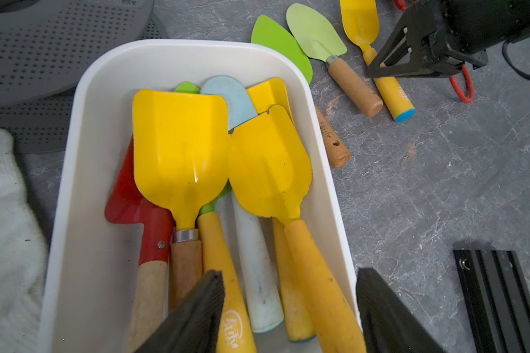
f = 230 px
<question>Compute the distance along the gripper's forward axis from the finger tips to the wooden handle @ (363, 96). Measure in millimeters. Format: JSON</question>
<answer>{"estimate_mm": 191}</answer>
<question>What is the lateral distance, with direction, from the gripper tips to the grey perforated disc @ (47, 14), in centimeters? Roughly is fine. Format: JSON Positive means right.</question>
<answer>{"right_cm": -17}</answer>
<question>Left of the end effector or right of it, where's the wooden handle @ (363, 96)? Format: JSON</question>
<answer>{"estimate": "right"}</answer>
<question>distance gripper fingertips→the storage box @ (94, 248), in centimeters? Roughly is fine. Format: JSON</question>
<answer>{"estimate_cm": 13}</answer>
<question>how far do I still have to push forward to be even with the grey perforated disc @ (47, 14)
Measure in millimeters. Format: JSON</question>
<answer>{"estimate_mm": 124}</answer>
